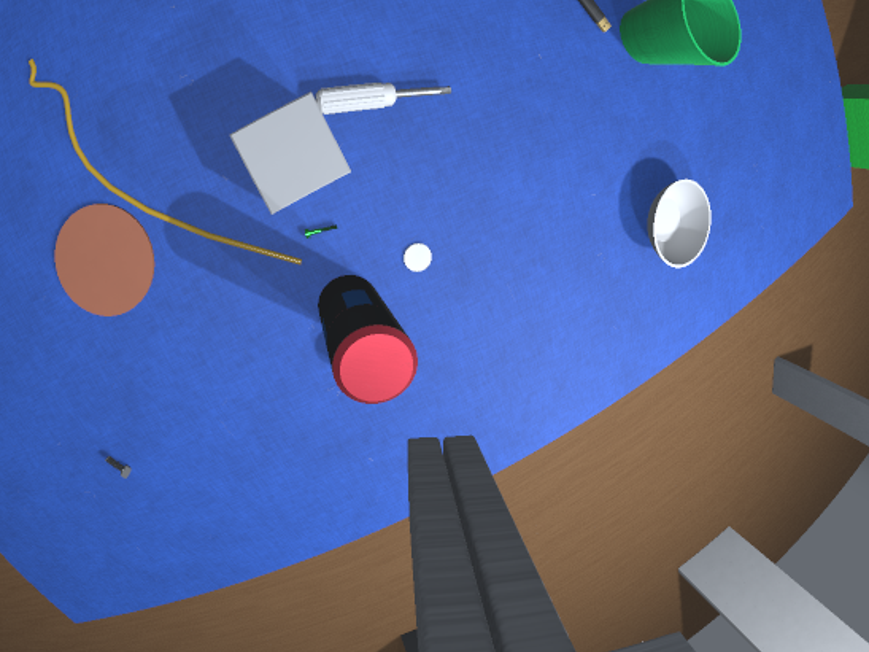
Let me know the depth of the bolt at (x=318, y=231).
14.7 inches

Let me know the depth of the coaster at (x=104, y=260).
13.0 inches

Let me know the depth of the coin at (x=417, y=256).
16.0 inches

Let me know the depth of the can at (x=364, y=342).
10.6 inches

Let me know the depth of the block at (x=289, y=153).
11.8 inches

Let me know the depth of the screwdriver at (x=367, y=96).
13.6 inches

Distance from the jaw tips to the bolt at (x=119, y=466) along the approach axis?
10.6 inches

Is the coin at (x=417, y=256) on the gripper's line, within 1.3 inches? Return a boolean.
False

